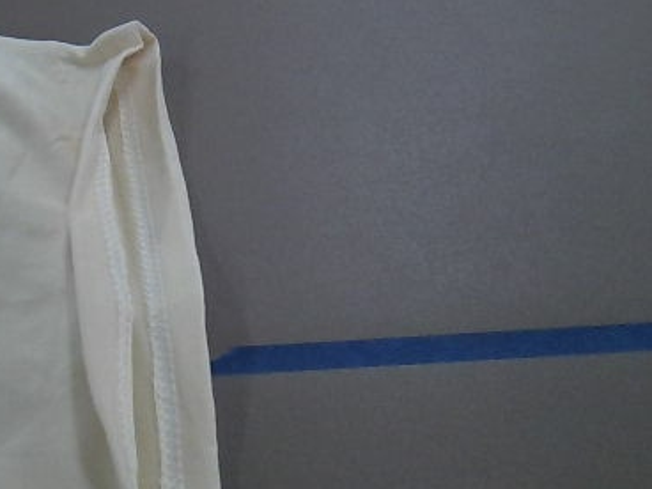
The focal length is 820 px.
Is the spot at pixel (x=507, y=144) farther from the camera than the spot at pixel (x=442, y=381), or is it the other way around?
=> spot at pixel (x=507, y=144)
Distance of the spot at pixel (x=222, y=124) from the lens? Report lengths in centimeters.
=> 31.9
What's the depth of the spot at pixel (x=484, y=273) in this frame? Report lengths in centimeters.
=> 29.5
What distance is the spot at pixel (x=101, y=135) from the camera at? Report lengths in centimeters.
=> 30.3
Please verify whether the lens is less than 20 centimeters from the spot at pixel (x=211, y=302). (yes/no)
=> no
